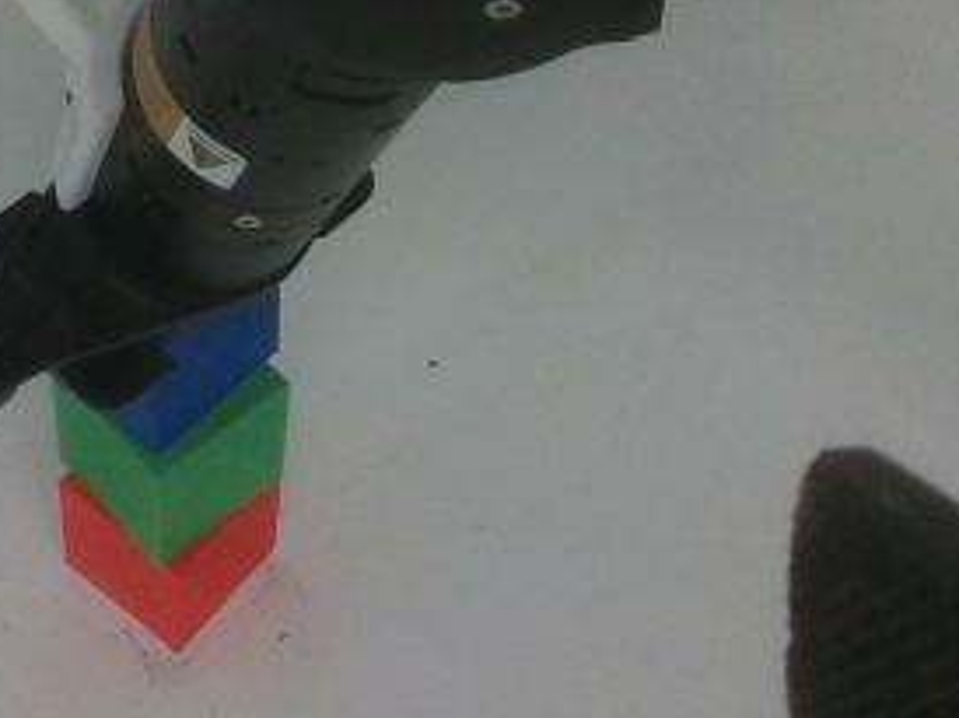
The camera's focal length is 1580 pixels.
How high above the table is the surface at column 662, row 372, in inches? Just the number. 0.0
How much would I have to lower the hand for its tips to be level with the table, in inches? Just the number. 14.6
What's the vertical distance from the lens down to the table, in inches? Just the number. 18.8
